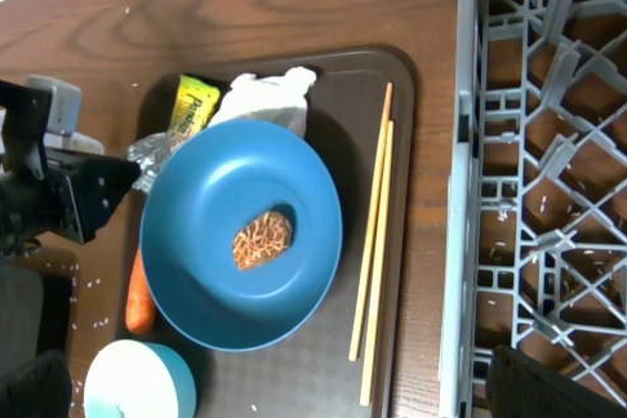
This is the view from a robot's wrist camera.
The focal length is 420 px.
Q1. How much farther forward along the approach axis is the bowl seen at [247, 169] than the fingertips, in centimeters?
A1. Roughly 32.6 centimeters ahead of the tips.

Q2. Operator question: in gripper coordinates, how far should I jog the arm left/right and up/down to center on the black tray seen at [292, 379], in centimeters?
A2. Aligning the claw with the black tray seen at [292, 379] in the gripper frame takes 0.9 centimeters right and 20.9 centimeters down.

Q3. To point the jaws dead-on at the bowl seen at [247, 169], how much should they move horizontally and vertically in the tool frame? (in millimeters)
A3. In the end effector's frame, pointing the fingers straight at the bowl seen at [247, 169] calls for a shift of 36 millimeters left and 46 millimeters down.

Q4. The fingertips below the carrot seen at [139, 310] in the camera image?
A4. Yes.

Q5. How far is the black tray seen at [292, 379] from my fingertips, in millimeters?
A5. About 300 millimeters from the black tray seen at [292, 379].

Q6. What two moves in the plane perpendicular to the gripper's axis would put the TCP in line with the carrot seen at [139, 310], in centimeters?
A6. To line the gripper up with the carrot seen at [139, 310] in its own frame, it should move 14.8 centimeters left and 18.4 centimeters down.

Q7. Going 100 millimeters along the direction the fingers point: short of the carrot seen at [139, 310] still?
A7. yes

